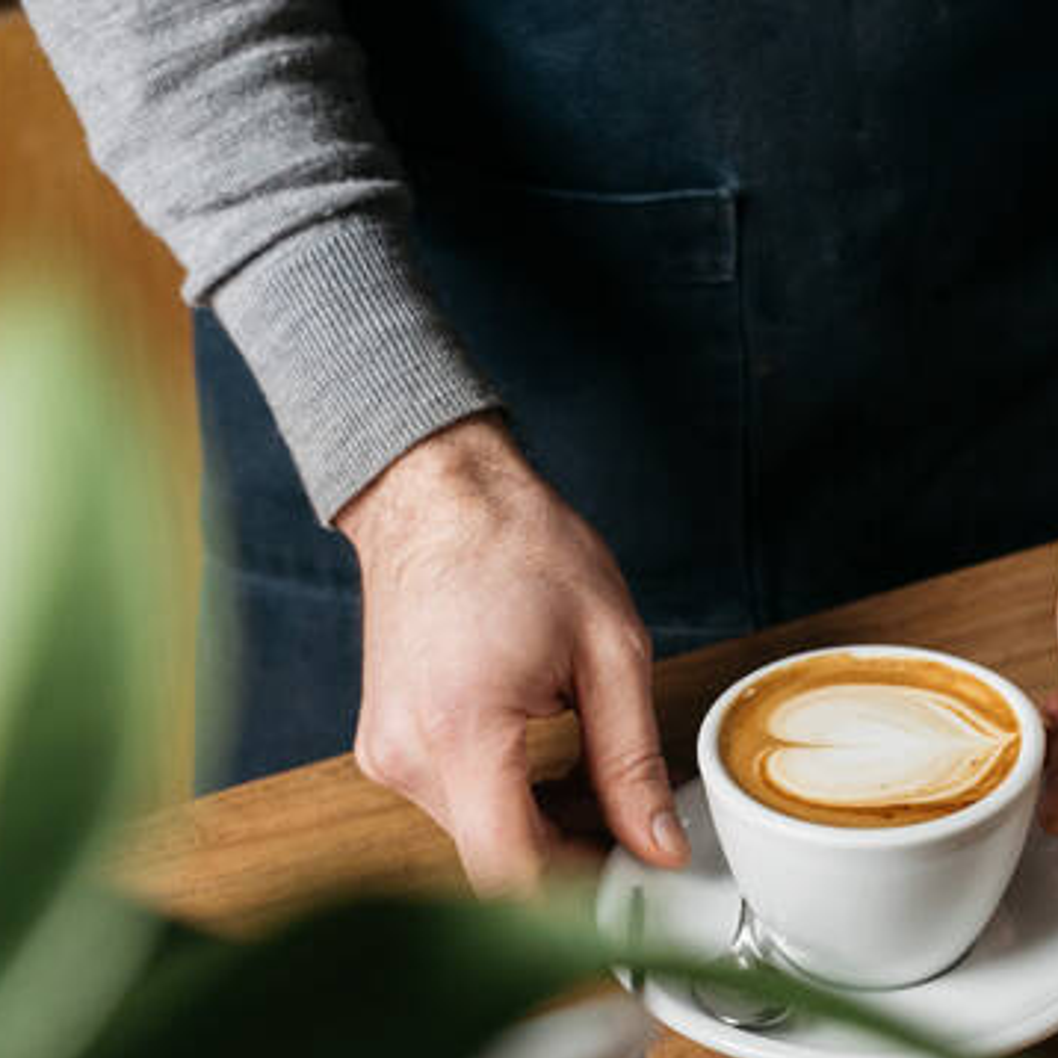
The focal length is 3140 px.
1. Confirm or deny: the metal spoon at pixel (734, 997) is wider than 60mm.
nope
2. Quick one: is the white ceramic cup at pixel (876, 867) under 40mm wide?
nope
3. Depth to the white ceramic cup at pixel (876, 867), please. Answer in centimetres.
The depth is 88.0cm.
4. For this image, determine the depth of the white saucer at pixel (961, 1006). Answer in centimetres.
Looks like 90.3cm.
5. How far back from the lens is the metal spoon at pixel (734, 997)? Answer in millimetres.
I'd estimate 872mm.
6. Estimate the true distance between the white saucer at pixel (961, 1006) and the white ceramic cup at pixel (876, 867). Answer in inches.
roughly 2.1in
